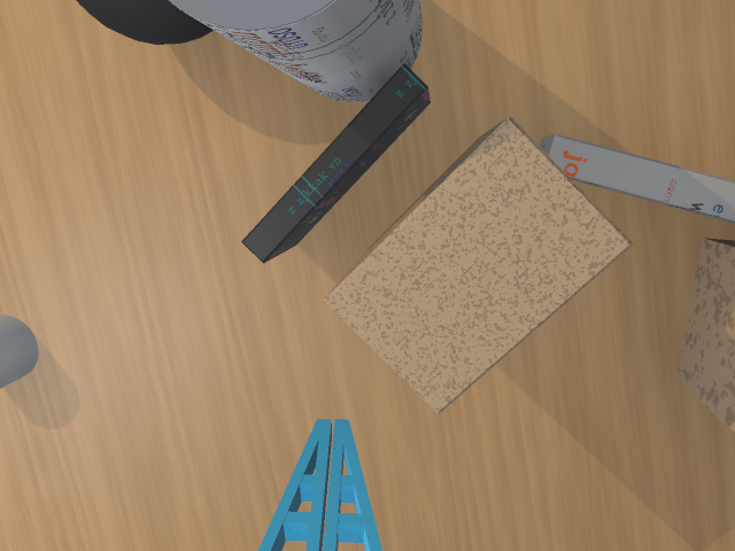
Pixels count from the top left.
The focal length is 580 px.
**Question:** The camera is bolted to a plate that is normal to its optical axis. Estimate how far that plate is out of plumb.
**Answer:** About 77°

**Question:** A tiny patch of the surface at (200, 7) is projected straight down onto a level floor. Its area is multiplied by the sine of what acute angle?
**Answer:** About 45°

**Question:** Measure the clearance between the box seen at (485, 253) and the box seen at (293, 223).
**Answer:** About 22 mm

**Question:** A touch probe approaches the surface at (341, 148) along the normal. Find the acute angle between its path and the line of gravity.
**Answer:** About 0°

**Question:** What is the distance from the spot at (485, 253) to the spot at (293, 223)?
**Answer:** About 80 mm

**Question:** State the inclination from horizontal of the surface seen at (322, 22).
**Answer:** About 90°

